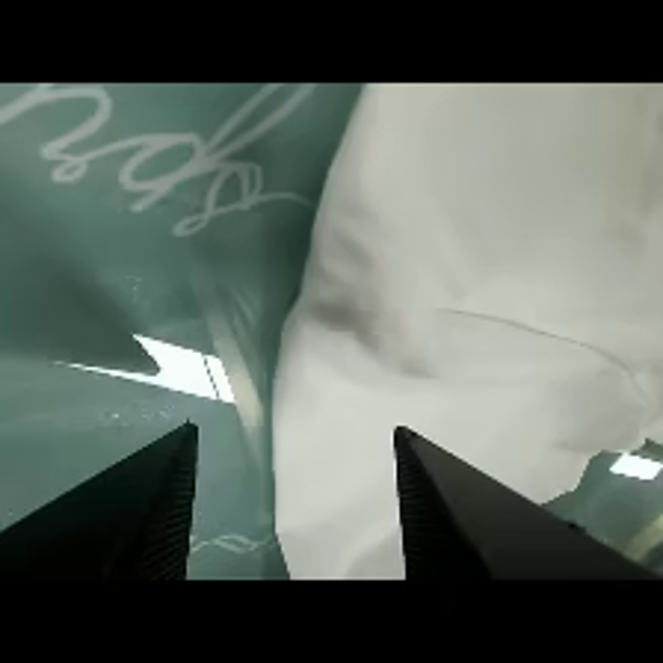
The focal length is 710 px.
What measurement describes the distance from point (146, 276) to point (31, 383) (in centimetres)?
3.5

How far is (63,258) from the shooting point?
0.142 m

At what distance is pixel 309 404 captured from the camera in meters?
0.212

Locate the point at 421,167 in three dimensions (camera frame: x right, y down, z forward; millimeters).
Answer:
(28, -44, 178)

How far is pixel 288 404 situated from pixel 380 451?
0.052 meters

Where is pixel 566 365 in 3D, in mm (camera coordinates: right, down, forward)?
(103, 9, 283)

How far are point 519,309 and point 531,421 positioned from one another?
80 mm

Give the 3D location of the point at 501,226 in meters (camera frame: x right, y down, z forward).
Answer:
(0.057, -0.034, 0.209)

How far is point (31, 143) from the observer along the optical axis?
4.93 inches

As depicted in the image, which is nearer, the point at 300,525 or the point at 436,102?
the point at 436,102

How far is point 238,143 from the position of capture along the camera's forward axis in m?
0.146

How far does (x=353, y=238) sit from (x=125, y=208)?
0.198ft

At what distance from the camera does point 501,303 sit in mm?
232

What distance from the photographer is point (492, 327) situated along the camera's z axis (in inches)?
9.35

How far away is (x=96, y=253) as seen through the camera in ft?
0.476

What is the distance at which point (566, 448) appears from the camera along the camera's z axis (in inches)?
13.42

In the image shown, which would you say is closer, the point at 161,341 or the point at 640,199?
the point at 161,341

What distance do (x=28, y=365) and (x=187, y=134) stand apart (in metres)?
0.061

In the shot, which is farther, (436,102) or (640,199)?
(640,199)

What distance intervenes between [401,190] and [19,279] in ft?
0.306

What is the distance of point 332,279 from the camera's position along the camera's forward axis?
0.602 ft
